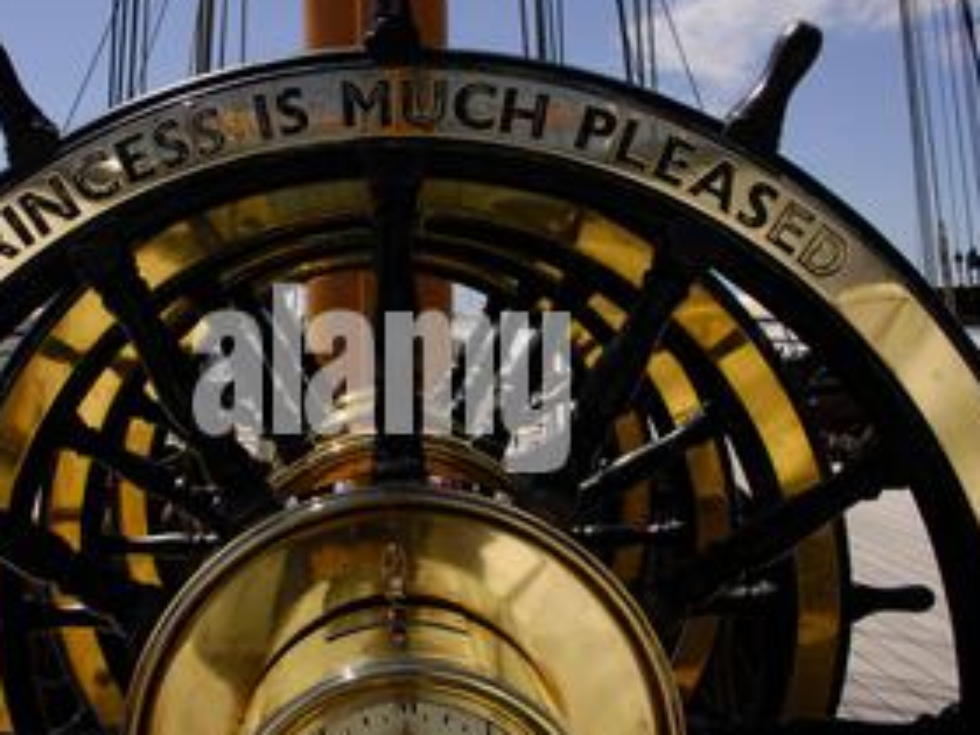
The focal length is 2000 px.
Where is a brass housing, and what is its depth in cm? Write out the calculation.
Location: (400, 628)
Endpoints: (141, 677), (666, 670)
Apparent size = sqrt((666 - 141)^2 + (677 - 670)^2) = 525 px
True size: about 46.7 cm
Depth = focal length * true size / apparent size = 2000 * 46.7 / 525 = 177.9 cm
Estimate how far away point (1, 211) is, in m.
1.842
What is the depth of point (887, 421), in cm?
182.0
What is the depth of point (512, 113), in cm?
183.1
